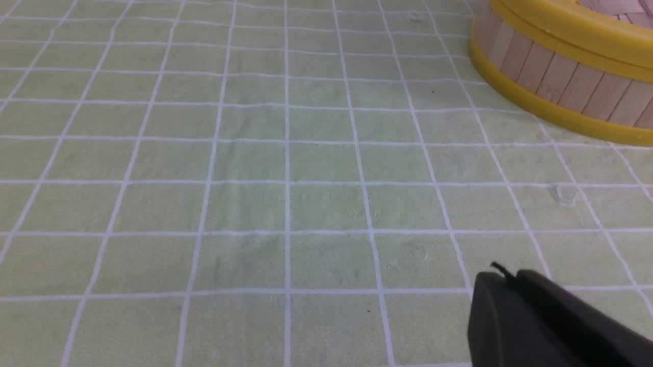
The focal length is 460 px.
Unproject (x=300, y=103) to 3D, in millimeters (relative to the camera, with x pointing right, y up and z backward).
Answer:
(-21, 63, -337)

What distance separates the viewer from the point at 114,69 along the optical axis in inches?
13.62

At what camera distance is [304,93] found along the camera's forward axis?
34.7 cm

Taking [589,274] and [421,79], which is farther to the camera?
[421,79]

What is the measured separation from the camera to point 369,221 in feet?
0.865

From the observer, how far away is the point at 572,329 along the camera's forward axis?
9.0 cm

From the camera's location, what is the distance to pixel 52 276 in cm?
22.2

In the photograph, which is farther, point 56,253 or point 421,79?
point 421,79

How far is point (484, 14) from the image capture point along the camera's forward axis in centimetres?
37.1

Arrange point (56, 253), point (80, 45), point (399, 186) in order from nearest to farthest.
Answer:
point (56, 253), point (399, 186), point (80, 45)

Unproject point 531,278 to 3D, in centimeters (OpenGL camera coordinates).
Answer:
(4.8, -2.1, -10.9)

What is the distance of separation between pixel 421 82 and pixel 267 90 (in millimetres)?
124

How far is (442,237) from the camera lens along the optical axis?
261 mm

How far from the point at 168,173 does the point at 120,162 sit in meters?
0.030

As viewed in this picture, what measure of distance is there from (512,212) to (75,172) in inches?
10.25

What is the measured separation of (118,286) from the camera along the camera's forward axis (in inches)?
8.73

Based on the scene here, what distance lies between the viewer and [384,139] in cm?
31.7

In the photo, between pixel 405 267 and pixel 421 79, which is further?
pixel 421 79

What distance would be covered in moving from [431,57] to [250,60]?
15.4cm

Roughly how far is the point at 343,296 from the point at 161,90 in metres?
0.206

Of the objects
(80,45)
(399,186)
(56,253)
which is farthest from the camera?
(80,45)

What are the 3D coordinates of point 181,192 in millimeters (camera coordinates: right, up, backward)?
(-85, -2, -267)

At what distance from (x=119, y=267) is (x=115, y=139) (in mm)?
100
